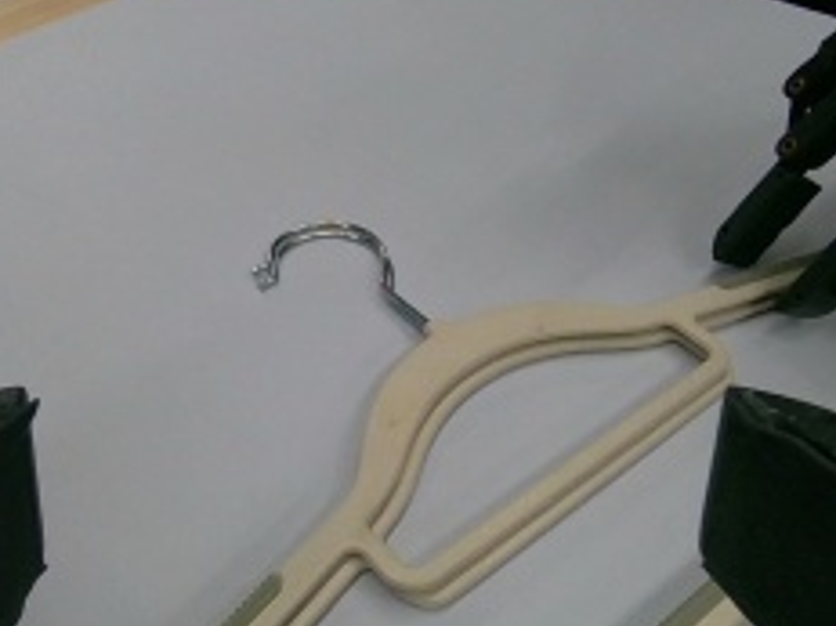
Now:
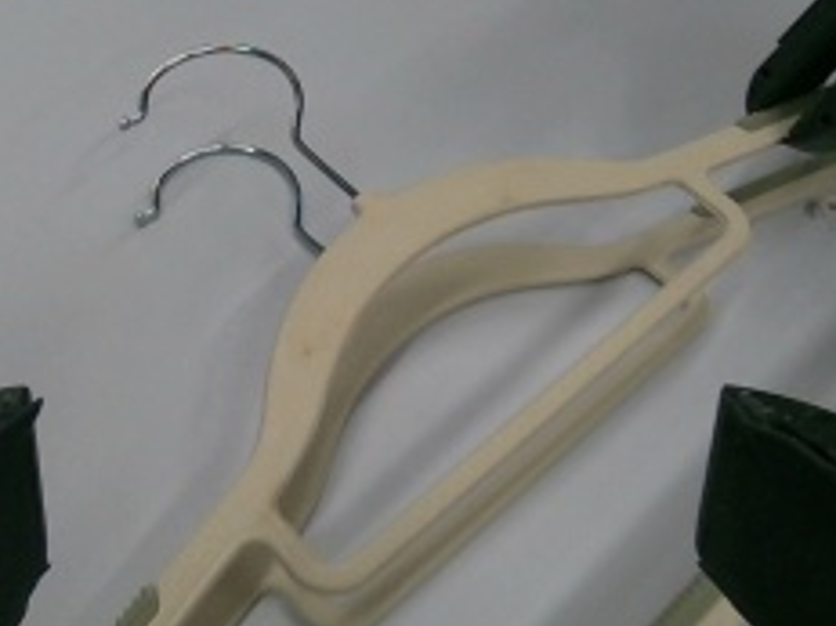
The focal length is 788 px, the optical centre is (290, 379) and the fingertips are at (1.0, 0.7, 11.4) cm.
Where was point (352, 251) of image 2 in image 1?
[425, 359]
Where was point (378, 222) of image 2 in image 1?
[443, 341]
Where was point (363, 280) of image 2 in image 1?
[434, 377]
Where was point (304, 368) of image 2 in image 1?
[390, 434]
